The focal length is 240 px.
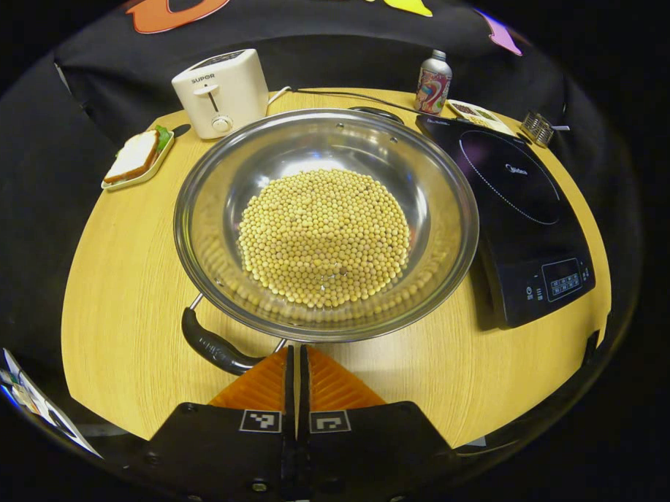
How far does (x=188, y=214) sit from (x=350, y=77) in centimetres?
56.5

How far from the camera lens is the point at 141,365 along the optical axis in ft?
0.51

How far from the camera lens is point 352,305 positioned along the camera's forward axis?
197 millimetres

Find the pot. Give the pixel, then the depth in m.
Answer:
(325, 222), 0.237 m

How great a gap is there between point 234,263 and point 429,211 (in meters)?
0.20

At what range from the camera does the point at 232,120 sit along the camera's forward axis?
0.28 m

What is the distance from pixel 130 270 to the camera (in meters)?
0.20

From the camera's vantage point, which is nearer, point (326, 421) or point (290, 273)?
point (326, 421)

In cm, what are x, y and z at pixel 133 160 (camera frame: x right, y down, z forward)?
(-32.4, -17.4, 24.9)

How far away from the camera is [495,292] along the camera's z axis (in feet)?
0.58

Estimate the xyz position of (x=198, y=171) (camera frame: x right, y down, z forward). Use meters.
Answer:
(-0.130, -0.090, 0.186)

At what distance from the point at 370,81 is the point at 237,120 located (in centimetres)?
40.4

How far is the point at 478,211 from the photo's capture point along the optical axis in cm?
20.3

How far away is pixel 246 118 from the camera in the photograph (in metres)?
0.29

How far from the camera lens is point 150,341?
0.561 ft

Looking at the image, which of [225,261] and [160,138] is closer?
[225,261]

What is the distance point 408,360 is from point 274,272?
155mm

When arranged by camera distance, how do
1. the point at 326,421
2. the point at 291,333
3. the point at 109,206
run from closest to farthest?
the point at 326,421 → the point at 291,333 → the point at 109,206
